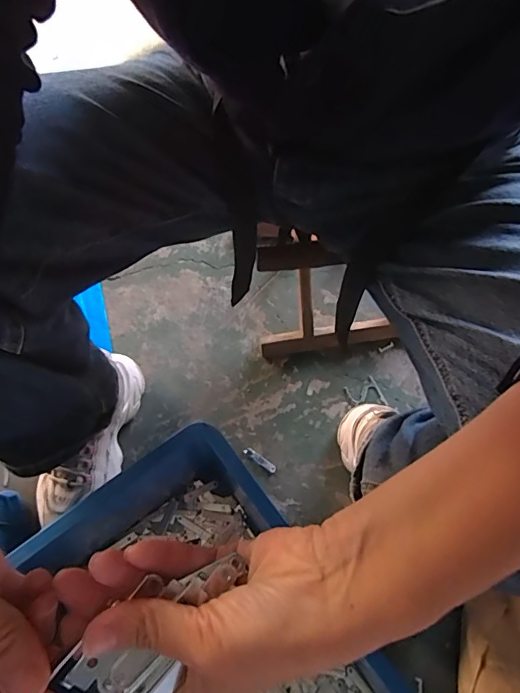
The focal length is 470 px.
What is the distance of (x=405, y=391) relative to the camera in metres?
0.725

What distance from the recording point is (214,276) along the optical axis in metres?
0.784

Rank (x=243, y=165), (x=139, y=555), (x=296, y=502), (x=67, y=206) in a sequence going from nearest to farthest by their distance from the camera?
(x=139, y=555) < (x=67, y=206) < (x=243, y=165) < (x=296, y=502)

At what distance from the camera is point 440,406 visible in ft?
1.148

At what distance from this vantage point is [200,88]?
396mm

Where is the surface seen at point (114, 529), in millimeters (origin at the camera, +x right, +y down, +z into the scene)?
(-193, 243, 608)

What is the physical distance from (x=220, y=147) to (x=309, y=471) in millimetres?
454

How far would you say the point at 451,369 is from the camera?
1.065 ft

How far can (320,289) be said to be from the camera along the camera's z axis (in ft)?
2.577

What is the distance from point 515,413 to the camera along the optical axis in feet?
0.679

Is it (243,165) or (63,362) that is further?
(63,362)

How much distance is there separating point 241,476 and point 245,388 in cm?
25.8

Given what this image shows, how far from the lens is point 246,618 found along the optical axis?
174mm

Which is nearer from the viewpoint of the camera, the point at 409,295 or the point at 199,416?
the point at 409,295

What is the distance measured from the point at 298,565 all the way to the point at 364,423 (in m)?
0.450

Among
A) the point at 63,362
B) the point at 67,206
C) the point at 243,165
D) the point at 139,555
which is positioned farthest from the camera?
the point at 63,362

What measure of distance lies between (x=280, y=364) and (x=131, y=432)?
0.808 feet

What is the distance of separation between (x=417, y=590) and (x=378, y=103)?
1.007ft

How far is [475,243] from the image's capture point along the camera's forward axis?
33.3cm

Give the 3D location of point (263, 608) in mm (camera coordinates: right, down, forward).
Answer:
(1, 100, 177)

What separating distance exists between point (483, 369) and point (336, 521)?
0.148m

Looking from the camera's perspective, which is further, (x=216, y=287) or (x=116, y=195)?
(x=216, y=287)

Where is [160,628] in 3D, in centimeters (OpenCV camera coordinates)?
(-3.9, 11.0, 17.9)
